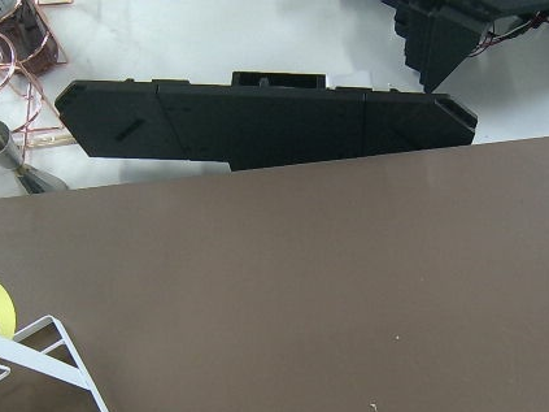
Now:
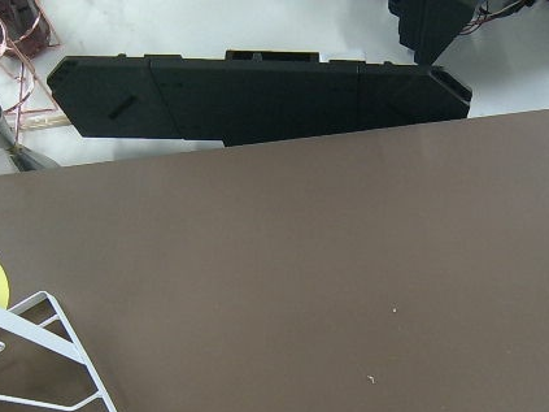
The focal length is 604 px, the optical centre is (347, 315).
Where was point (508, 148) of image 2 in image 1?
[512, 176]
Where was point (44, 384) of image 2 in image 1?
[49, 408]
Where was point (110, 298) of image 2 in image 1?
[116, 322]
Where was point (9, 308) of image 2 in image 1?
[16, 334]
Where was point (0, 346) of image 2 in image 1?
[5, 371]
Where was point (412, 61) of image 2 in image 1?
[417, 83]
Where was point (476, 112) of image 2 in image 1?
[481, 138]
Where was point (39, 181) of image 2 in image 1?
[46, 204]
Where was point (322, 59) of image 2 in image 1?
[329, 83]
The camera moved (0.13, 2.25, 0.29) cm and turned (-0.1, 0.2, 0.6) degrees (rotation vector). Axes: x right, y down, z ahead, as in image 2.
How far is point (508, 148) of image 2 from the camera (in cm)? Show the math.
Same point in image 1: (512, 176)
Lens distortion: small
Without the rotation = (512, 176) rotated by (0.1, -0.2, -0.6) degrees = (508, 173)
Disparity in y = 173 − 148 = 25 px
Pixels from centre = 173 − 315 = -142 px
Depth = (focal length × move down − pixels from centre × move ahead) ÷ disparity = (604 × 2.25 − (-142) × 0.29) ÷ 25 = (1359 − (-41.18)) ÷ 25 = 1400.18 ÷ 25 = 56.0 cm
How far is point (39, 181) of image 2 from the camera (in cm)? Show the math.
Same point in image 1: (46, 204)
Lens distortion: small
Without the rotation = (46, 204) rotated by (0.1, -0.2, -0.6) degrees = (42, 206)
Disparity in y = 206 − 181 = 25 px
Pixels from centre = 206 − 315 = -109 px
Depth = (focal length × move down − pixels from centre × move ahead) ÷ disparity = (604 × 2.25 − (-109) × 0.29) ÷ 25 = (1359 − (-31.61)) ÷ 25 = 1390.61 ÷ 25 = 55.6 cm
